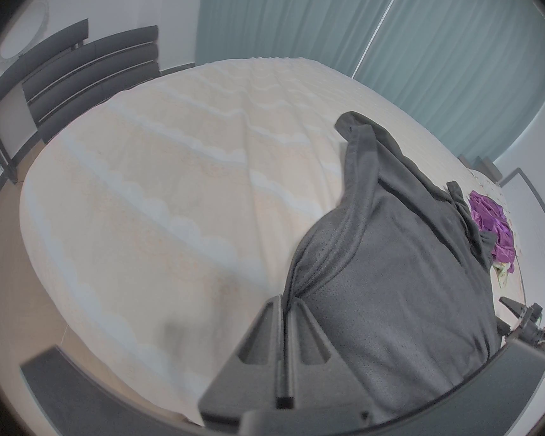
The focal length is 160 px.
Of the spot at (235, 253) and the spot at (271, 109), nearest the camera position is the spot at (235, 253).
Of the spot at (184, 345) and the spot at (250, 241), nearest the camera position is the spot at (184, 345).
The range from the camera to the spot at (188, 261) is 0.094 m.
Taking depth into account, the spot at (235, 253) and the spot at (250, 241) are 0.013 m apart.
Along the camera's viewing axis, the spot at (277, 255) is 0.106 m out.
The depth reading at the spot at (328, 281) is 0.099 m.
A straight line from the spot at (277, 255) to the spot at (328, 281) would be 0.038 m long.
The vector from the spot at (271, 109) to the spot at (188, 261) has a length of 0.224 m.
